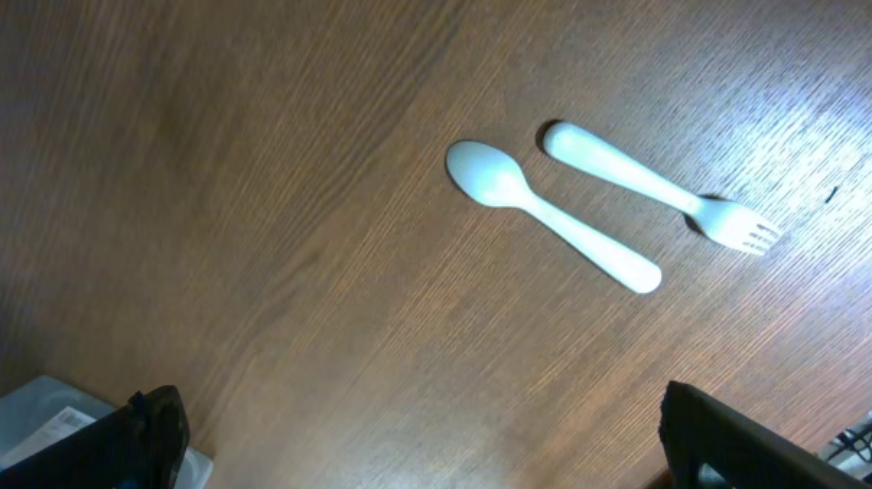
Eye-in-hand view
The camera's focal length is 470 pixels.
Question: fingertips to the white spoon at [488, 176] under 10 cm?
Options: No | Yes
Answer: No

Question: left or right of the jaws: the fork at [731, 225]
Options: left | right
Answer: right

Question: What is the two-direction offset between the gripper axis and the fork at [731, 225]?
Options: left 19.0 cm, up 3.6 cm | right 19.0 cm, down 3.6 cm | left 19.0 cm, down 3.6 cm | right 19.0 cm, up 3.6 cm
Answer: right 19.0 cm, down 3.6 cm

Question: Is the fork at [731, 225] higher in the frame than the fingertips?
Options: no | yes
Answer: yes

